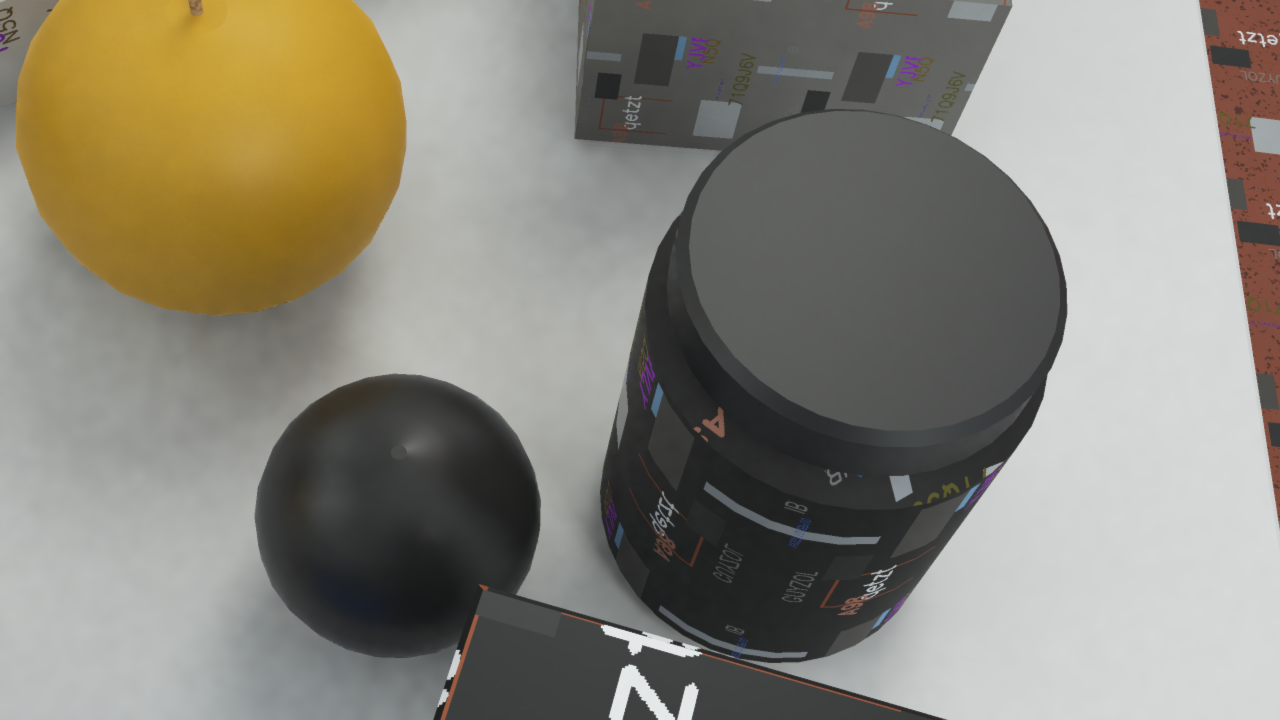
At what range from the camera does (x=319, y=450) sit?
0.307 meters

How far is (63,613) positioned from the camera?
0.339 metres

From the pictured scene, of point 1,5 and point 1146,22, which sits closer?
point 1,5

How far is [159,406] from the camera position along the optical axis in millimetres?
364

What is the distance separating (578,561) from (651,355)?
0.085 meters

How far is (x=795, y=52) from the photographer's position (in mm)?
384

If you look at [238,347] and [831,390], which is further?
[238,347]

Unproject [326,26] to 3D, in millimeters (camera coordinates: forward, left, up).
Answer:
(335, 64, 68)

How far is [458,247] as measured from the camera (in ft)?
1.295

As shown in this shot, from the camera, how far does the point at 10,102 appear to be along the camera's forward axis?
15.67 inches

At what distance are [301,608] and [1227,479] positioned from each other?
0.220 metres

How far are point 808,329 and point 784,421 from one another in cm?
1.7

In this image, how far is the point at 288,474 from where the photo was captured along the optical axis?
1.013 feet

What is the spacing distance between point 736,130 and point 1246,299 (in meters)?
0.937

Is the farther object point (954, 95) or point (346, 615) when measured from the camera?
point (954, 95)

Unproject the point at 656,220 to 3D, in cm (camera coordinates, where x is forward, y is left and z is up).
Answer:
(40.6, -0.4, 3.5)

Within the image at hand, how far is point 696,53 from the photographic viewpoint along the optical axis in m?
0.385
